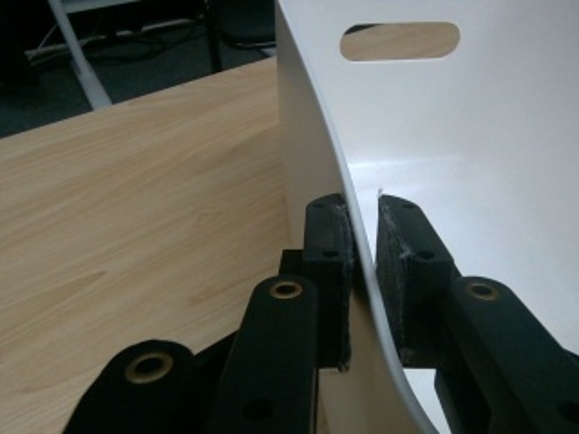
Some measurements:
Question: the depth at the thin white wall at pixel x=529, y=181?
Answer: In this image, the depth of the thin white wall at pixel x=529, y=181 is roughly 264mm.

Question: How far is it from point x=183, y=304 over to the thin white wall at pixel x=529, y=181?
Answer: The direct distance between point x=183, y=304 and the thin white wall at pixel x=529, y=181 works out to 247mm.

Question: Please report how much more distance separates the camera from point x=221, y=140 than from point x=458, y=245.
Answer: Measured from the camera, point x=221, y=140 sits behind point x=458, y=245 by 101mm.

Question: Find the difference in distance from the camera, point x=201, y=20 versus point x=145, y=290.
Answer: Subtracting the depth of point x=145, y=290 from that of point x=201, y=20 gives 1801mm.

Question: I want to know how far point x=20, y=344 is from the camera.
Answer: Point x=20, y=344 is at a depth of 232mm.

Question: i need the depth for point x=167, y=33
Answer: From where the picture was taken, point x=167, y=33 is about 1970mm away.

Question: I'd like the distance from the camera to point x=183, y=304.
Answer: Point x=183, y=304 appears at a camera distance of 243mm.

